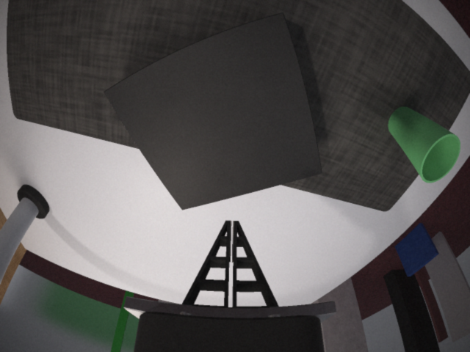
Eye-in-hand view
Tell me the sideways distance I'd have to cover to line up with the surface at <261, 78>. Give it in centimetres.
I'd say 2 cm right.
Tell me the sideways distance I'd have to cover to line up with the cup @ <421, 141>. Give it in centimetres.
I'd say 20 cm right.
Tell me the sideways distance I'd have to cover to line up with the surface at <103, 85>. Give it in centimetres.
I'd say 16 cm left.
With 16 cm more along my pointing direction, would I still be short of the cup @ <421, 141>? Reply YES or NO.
NO
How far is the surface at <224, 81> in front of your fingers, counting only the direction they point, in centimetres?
Looks like 12 cm.
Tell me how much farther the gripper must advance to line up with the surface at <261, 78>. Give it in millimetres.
Still 118 mm.
